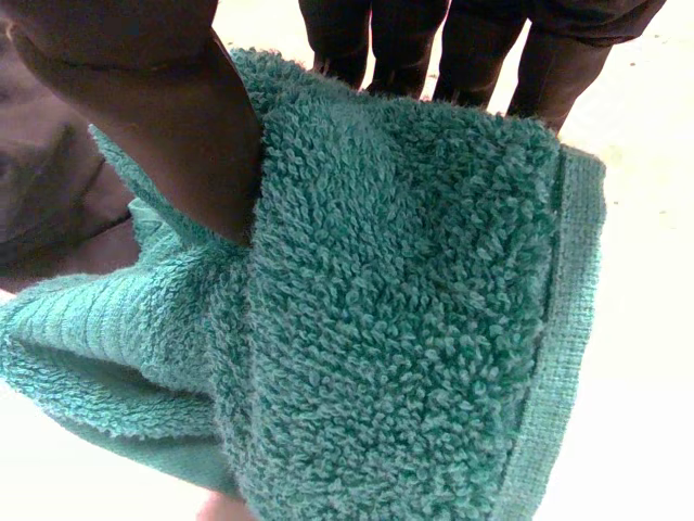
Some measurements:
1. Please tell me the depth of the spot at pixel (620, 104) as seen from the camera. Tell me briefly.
The depth at the spot at pixel (620, 104) is 52.6 centimeters.
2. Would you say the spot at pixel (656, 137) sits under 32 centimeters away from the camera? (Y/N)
N
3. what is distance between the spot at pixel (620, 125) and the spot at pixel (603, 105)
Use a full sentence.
From the spot at pixel (620, 125) to the spot at pixel (603, 105) it is 3.3 centimeters.
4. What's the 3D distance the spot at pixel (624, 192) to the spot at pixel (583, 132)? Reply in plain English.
Straight-line distance, the spot at pixel (624, 192) to the spot at pixel (583, 132): 9.4 centimeters.
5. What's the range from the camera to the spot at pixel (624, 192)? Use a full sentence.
As far as I can tell, the spot at pixel (624, 192) is 55.2 centimeters from the camera.
